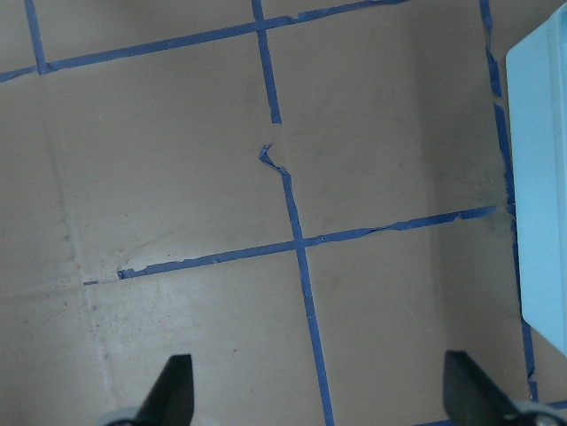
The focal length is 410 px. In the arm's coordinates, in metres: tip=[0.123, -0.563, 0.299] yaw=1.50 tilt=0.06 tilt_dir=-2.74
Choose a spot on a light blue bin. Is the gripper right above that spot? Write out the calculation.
Light blue bin: at (536, 62)
Spot straight below the gripper: (304, 254)
Gap right in the picture: about 0.221 m
Gap up in the picture: about 0.189 m
Picture right, in the arm's axes = (cos(yaw), sin(yaw)) = (cos(1.50), sin(1.50)) = (0.071, 0.997)
Picture up, in the arm's axes = (-sin(yaw), cos(yaw)) = (-0.997, 0.071)
Move = gap right * picture right + gap up * picture up = 0.221 * (0.071, 0.997) + 0.189 * (-0.997, 0.071) = (-0.173, 0.234) m
New position = tip + move = (0.123, -0.563) + (-0.173, 0.234) = (-0.050, -0.329) m
Distance to move = sqrt((-0.173)^2 + 0.234^2) = 0.291 m
Lined up (within 0.02 m)? 0.291 >= 0.02, so no
